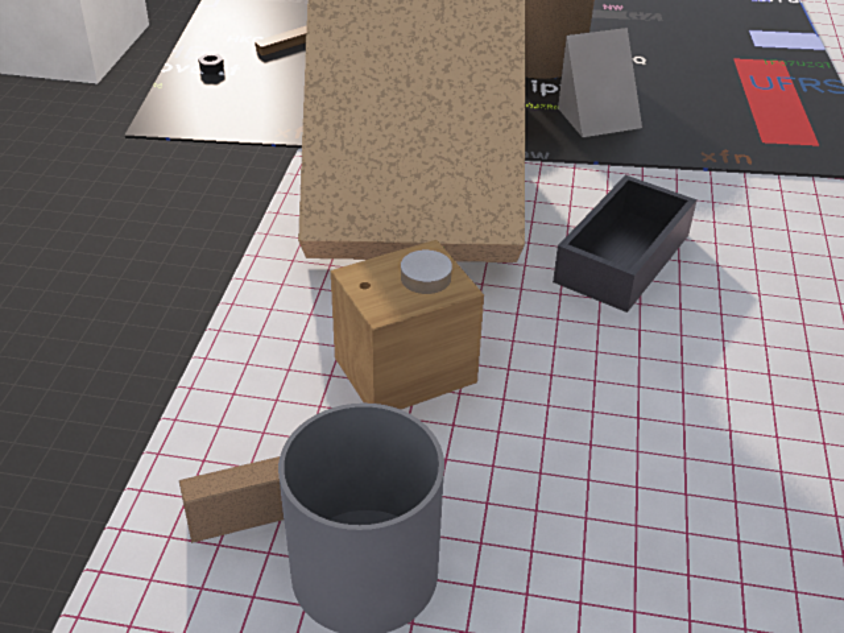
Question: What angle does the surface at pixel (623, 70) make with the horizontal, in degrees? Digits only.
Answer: 53

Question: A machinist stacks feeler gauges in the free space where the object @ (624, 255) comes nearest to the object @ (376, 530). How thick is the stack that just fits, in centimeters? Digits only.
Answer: 21.4

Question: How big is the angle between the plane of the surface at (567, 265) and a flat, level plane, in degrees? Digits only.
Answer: 90

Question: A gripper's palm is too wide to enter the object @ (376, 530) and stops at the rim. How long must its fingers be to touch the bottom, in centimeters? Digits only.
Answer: 7.4

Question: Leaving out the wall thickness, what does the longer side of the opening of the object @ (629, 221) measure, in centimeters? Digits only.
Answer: 9.1

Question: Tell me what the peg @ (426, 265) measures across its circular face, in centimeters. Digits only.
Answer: 2.8

